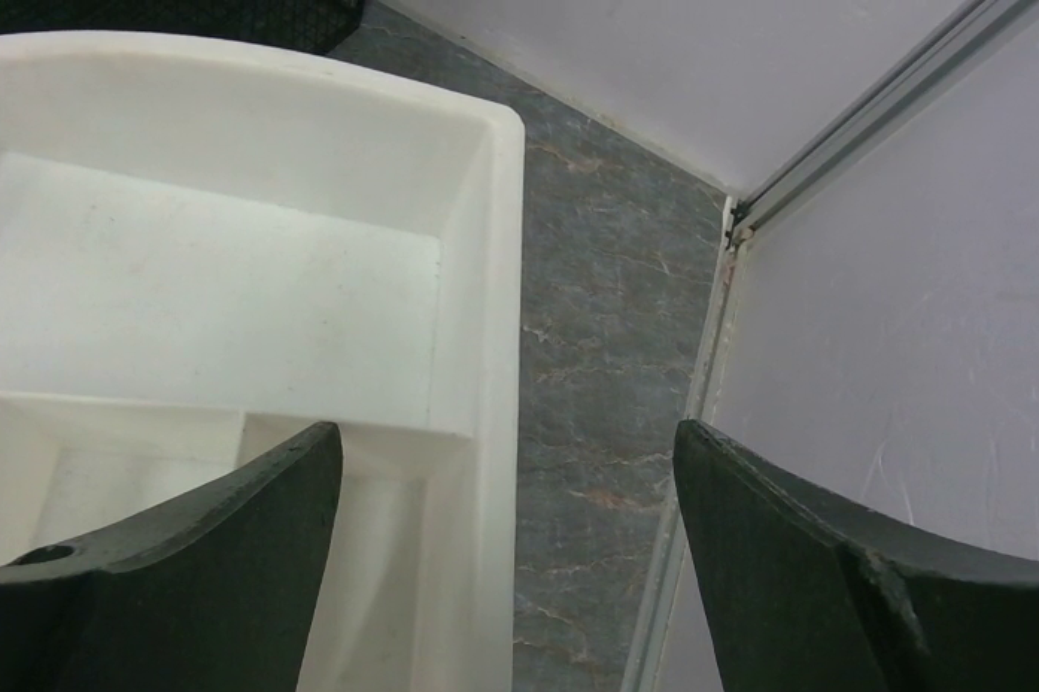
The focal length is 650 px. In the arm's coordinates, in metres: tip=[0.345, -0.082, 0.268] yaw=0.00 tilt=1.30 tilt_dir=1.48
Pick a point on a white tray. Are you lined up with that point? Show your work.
White tray: at (203, 219)
Spot straight below the gripper: (496, 441)
Offset right in the image ≈ -0.084 m
Offset up in the image ≈ 0.079 m
Image right, in the arm's axes = (cos(yaw), sin(yaw)) = (cos(0.00), sin(0.00)) = (1.000, 0.000)
Image up, in the arm's axes = (-sin(yaw), cos(yaw)) = (0.000, 1.000)
Move = offset right × image right + offset up × image up = -0.084 × (1.000, 0.000) + 0.079 × (0.000, 1.000) = (-0.084, 0.079) m
Target = tip + move = (0.345, -0.082) + (-0.084, 0.079) = (0.261, -0.003) m
Length of the move = √((-0.084)² + 0.079²) = 0.115 m
Lined up (within 0.02 m)? 0.115 ≥ 0.02, so no
